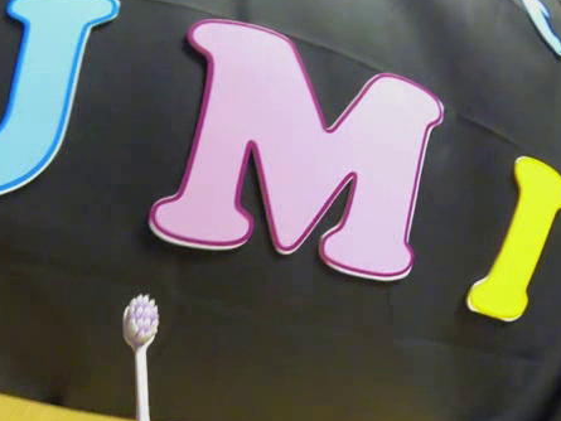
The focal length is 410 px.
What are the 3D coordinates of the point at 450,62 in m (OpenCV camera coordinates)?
(0.282, -0.266, 0.553)

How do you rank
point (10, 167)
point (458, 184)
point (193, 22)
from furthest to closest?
point (458, 184) > point (193, 22) > point (10, 167)

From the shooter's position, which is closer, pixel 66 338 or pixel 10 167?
pixel 10 167

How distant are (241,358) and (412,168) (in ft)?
1.225

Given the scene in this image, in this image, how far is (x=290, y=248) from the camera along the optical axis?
0.490 m

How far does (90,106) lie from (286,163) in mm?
233

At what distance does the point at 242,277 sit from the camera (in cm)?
48.3

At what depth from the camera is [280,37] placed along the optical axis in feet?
1.516

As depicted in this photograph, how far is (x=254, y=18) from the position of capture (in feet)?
1.482

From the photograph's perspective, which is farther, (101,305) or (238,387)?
(238,387)

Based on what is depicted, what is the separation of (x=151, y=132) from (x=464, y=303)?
1.794ft

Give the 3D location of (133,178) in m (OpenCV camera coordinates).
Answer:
(-0.160, -0.044, 0.425)

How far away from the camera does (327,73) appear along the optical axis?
0.484m

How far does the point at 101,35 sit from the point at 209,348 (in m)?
0.460

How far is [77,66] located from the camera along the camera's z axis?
38.6cm

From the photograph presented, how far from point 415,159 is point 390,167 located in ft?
0.153

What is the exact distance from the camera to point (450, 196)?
0.565 m

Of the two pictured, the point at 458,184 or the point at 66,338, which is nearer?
the point at 66,338

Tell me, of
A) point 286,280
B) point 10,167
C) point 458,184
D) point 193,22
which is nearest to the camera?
point 10,167

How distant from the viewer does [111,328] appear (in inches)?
17.66

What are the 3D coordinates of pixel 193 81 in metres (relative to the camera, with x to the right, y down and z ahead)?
(-0.087, -0.169, 0.435)

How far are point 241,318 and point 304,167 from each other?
22.6 cm

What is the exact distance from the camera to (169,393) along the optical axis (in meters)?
0.490
